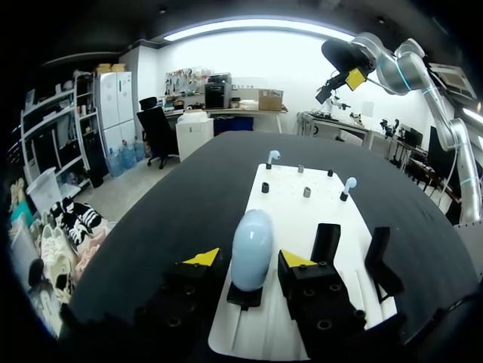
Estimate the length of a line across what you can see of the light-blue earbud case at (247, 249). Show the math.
Real size: about 2.3 cm
Endpoints: (231, 248), (272, 252)
Size in the image = sqrt((272 - 231)^2 + (252 - 248)^2) = 41 px
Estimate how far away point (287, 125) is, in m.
2.771
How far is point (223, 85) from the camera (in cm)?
211.3
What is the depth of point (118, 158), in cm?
188.4
